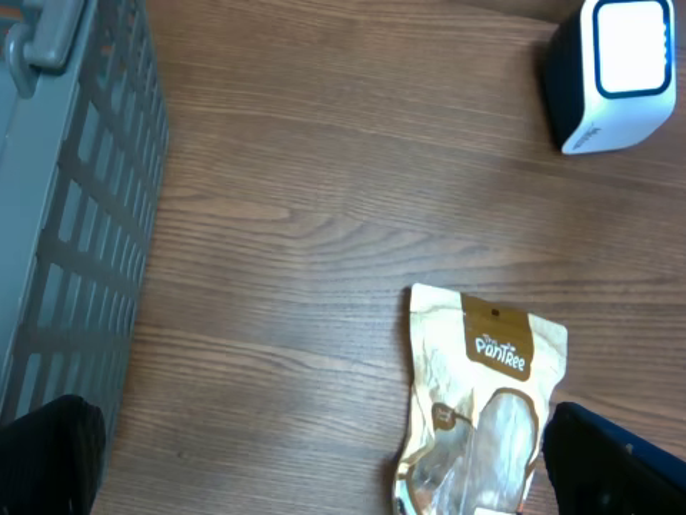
To center the grey basket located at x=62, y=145 on the gripper's axis, what sideways and vertical motion is required? Answer in a sentence. Correction is 90 millimetres left and 37 millimetres up.
Please report the distance between the fingertips and the brown snack pouch. Tell me briefly. 311 millimetres away.
Determine the axial distance between the fingertips and the grey basket. Tell me briefly. 92 millimetres from the fingertips.
